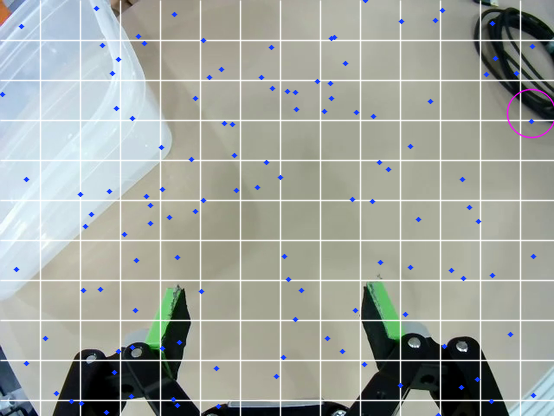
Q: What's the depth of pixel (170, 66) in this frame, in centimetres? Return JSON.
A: {"result_cm": 27.2}
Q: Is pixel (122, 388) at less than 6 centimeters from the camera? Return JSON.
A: {"result": false}
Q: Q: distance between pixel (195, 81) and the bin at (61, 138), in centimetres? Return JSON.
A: {"result_cm": 16.0}
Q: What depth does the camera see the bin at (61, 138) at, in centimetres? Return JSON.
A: {"result_cm": 27.3}
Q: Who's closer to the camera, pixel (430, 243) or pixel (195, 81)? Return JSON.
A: {"result": "pixel (430, 243)"}
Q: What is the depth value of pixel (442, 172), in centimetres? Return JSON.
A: {"result_cm": 23.4}
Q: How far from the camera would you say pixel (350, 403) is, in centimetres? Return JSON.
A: {"result_cm": 22.4}
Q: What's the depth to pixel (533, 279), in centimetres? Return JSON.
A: {"result_cm": 21.4}
